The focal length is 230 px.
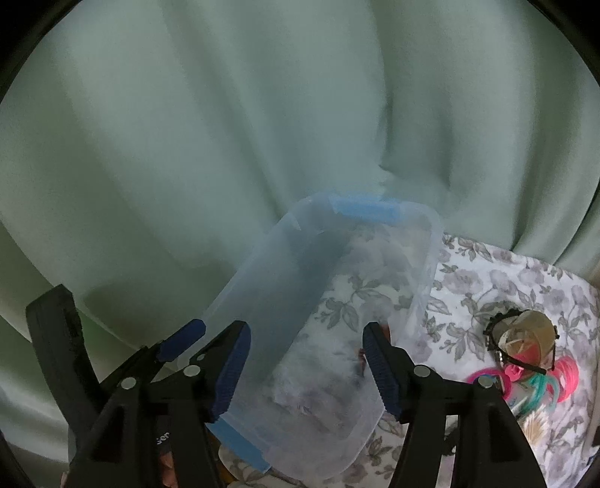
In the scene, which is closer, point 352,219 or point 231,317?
point 231,317

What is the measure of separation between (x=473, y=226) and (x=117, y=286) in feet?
1.760

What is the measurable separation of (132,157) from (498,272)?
0.564 metres

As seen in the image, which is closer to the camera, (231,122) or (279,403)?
(231,122)

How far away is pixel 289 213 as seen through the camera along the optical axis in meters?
0.323

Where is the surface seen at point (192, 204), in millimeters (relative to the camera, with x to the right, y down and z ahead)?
(-134, -72, 247)

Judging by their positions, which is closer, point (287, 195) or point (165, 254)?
point (165, 254)

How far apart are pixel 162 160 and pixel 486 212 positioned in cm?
47.8

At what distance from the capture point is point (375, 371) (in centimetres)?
8.8

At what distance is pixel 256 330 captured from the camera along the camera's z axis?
0.977ft

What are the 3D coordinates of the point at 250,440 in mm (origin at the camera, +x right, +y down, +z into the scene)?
(-43, 140, 139)

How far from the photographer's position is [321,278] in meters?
0.402

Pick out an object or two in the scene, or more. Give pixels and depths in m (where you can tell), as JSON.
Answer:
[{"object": "floral cloth", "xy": [488, 270], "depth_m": 0.317}, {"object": "clear container", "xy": [330, 319]}]

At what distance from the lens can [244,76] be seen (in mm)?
242

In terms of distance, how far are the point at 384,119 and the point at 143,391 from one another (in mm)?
410

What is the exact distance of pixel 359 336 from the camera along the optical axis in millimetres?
336

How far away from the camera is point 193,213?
0.253m

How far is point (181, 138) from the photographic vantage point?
19.8 cm
